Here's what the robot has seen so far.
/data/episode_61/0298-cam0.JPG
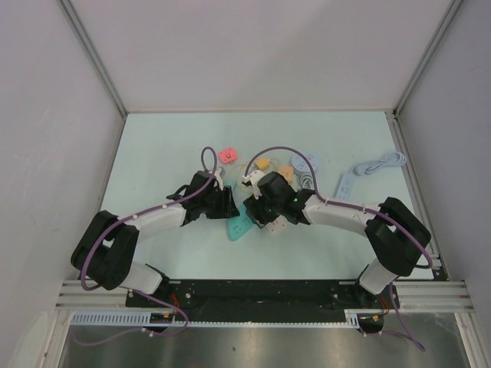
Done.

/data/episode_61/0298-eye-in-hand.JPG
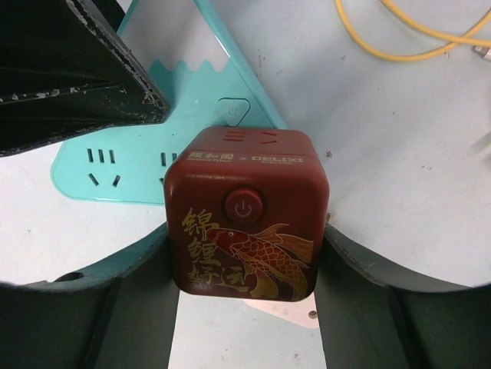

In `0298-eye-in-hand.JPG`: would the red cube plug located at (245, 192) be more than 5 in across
No.
